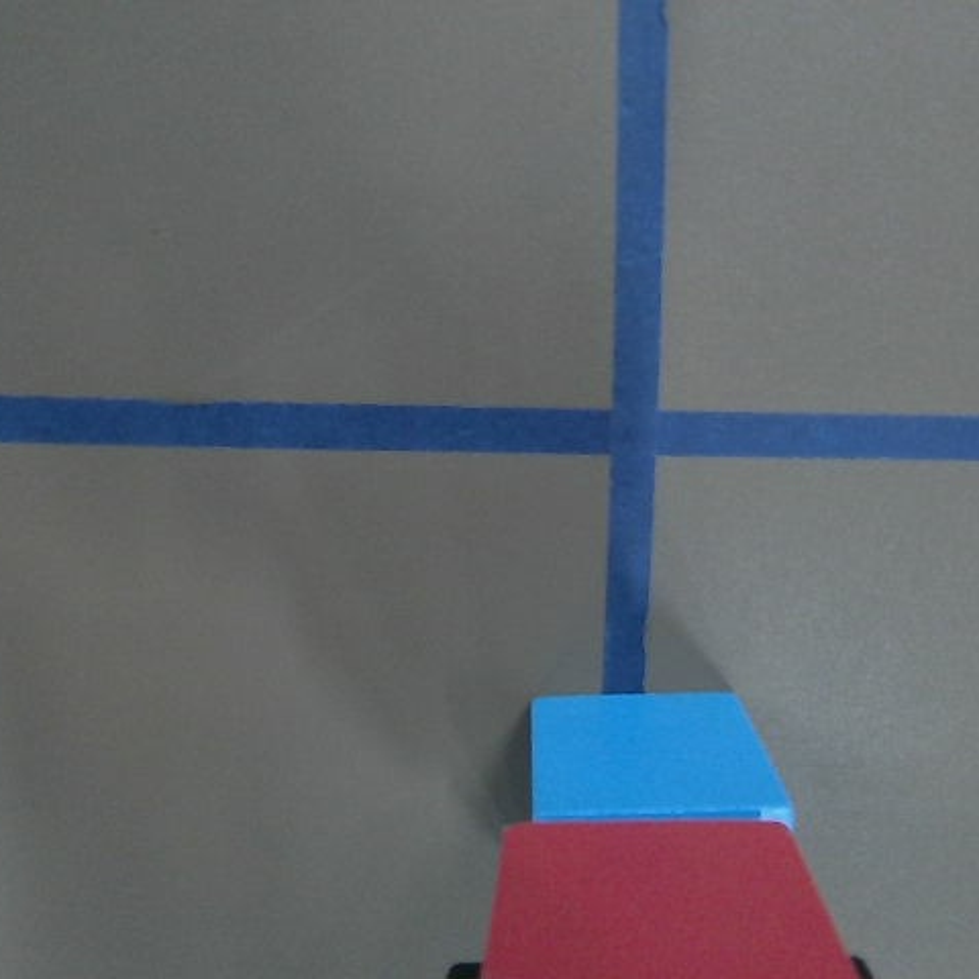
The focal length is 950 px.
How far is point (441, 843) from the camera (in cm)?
22.7
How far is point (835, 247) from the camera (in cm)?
20.1
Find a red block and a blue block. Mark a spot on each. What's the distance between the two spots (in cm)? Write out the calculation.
Red block: at (661, 898), depth ≈ 15.1 cm
Blue block: at (649, 755), depth ≈ 19.2 cm
Gap in the image plane ≈ 1.2 cm
Depth gap = 19.2 - 15.1 = 4.1 cm
Total distance = sqrt(gap in the image plane^2 + depth gap^2) = sqrt(1.2^2 + 4.1^2) = 4.3 cm
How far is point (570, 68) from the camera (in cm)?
19.0
